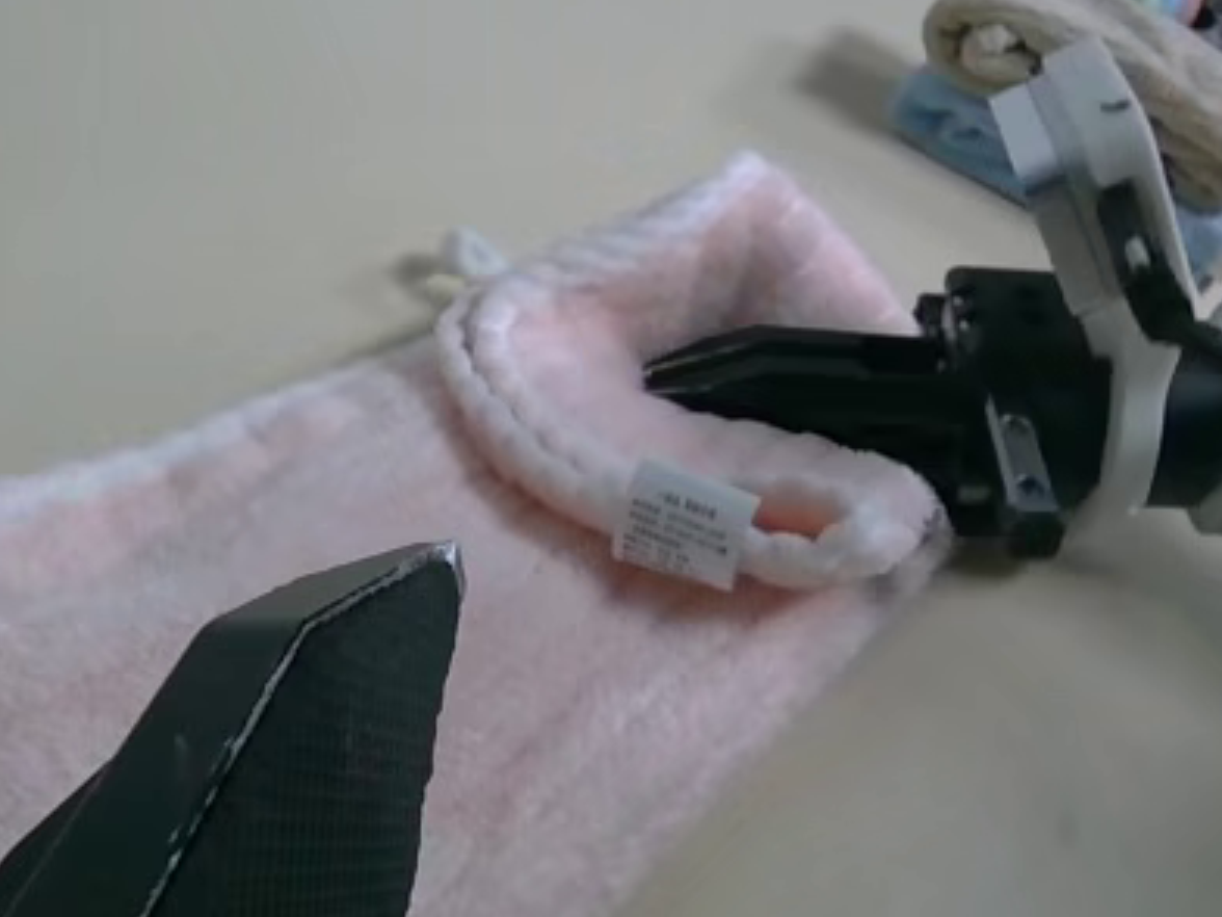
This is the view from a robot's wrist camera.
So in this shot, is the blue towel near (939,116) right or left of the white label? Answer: Right.
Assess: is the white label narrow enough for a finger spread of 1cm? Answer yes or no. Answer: No.
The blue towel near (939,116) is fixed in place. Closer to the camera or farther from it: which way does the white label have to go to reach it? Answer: Farther.
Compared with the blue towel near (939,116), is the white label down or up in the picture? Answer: Down.
